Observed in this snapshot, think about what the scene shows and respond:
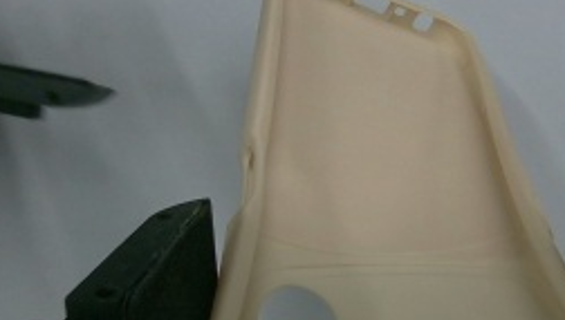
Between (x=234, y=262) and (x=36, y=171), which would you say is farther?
(x=36, y=171)

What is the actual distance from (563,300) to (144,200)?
0.18 m

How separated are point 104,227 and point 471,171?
156mm

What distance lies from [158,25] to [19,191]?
0.351ft

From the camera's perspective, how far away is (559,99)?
0.22 m

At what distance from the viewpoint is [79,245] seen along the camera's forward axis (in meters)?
0.22

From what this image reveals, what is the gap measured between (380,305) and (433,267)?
0.062 feet

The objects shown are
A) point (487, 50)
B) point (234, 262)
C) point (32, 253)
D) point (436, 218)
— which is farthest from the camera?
point (487, 50)

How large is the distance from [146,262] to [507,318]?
2.67 inches

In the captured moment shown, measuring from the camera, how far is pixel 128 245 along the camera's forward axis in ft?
0.27

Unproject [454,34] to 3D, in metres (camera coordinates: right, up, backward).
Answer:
(0.068, 0.050, -0.189)

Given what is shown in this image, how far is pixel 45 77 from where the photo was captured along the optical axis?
0.503 feet

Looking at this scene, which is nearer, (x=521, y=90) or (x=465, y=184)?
(x=465, y=184)

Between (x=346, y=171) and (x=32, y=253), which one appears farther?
(x=32, y=253)

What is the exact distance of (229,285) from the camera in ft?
0.31

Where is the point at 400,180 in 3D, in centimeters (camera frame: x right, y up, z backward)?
(3.4, -0.6, -13.8)

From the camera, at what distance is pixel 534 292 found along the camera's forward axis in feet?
0.31

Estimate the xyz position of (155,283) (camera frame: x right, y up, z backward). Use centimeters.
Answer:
(-1.8, -1.8, -7.3)

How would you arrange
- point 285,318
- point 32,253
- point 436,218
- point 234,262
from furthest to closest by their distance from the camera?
point 32,253 > point 285,318 > point 436,218 > point 234,262

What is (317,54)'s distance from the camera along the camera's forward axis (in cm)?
17.5

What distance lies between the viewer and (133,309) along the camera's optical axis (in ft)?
0.22

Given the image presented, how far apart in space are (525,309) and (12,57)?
27.4 centimetres

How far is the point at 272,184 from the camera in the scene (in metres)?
0.13
